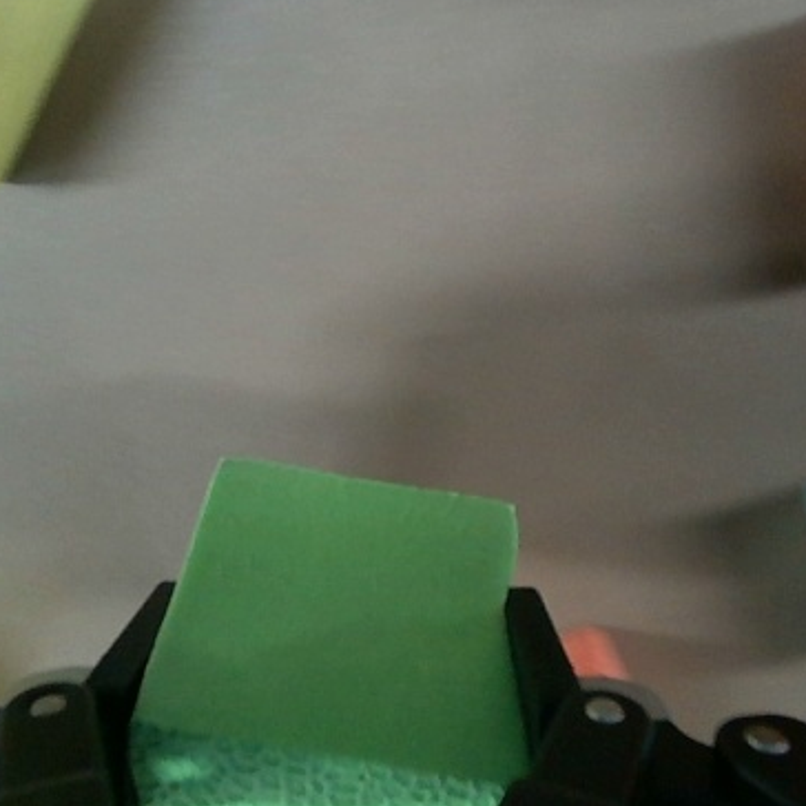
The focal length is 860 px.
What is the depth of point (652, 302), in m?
0.204
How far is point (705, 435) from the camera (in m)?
0.219
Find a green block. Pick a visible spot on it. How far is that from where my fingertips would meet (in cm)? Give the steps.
Where the fingertips would meet: at (347, 652), depth ≈ 16.4 cm
Green block: at (333, 627), depth ≈ 13.3 cm
Ahead = object depth - fingertip depth = 13.3 - 16.4 = -3.1 cm
Right of the fingertips ≈ 0.0 cm
Down from the fingertips ≈ -1.6 cm
Distance = √(ahead² + right² + down²) = √((-3.1)² + 0.0² + (-1.6)²) = 3.5 cm
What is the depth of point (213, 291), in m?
0.213
